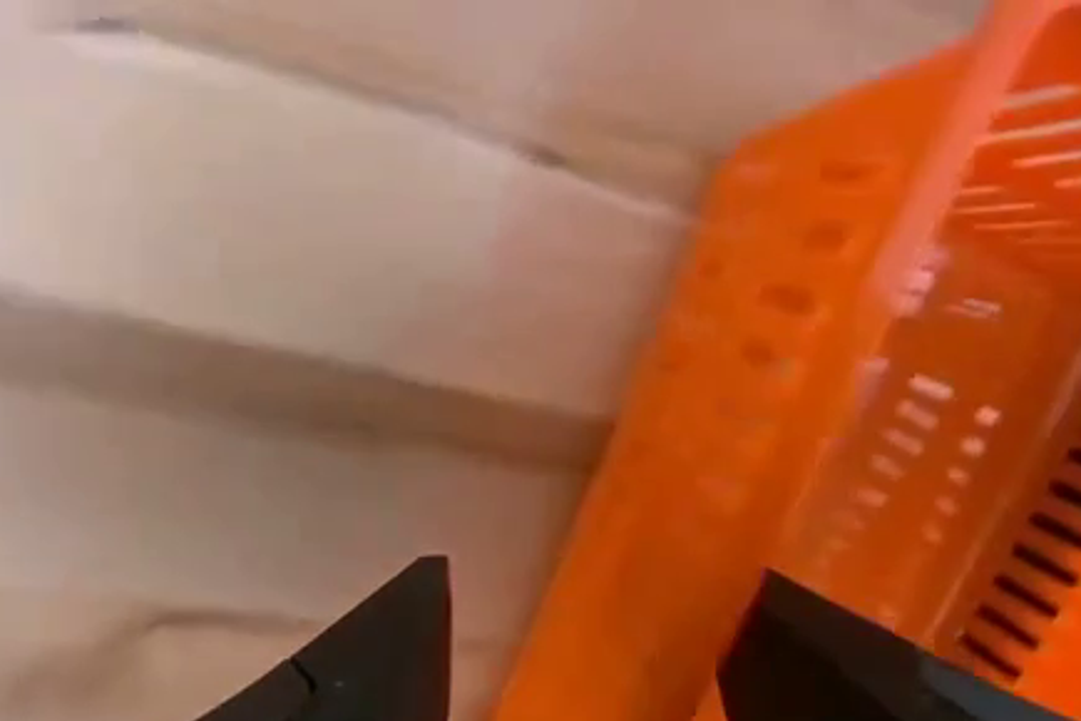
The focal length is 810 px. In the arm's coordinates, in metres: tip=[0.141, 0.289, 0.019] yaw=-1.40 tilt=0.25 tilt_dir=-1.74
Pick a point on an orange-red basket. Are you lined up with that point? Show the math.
Orange-red basket: pixel (995, 473)
Where the gripper would land: (527, 466)
Offset right in the image ≈ 0.099 m
Offset up in the image ≈ -0.012 m
Image right, in the arm's axes = (cos(yaw), sin(yaw)) = (cos(-1.40), sin(-1.40)) = (0.170, -0.985)
Image up, in the arm's axes = (-sin(yaw), cos(yaw)) = (0.985, 0.170)
Move = offset right × image right + offset up × image up = 0.099 × (0.170, -0.985) + (-0.012) × (0.985, 0.170) = (0.005, -0.100) m
New position = tip + move = (0.141, 0.289) + (0.005, -0.100) = (0.146, 0.189) m
Distance to move = √(0.005² + (-0.100)²) = 0.100 m
Lined up (within 0.02 m)? 0.100 ≥ 0.02, so no
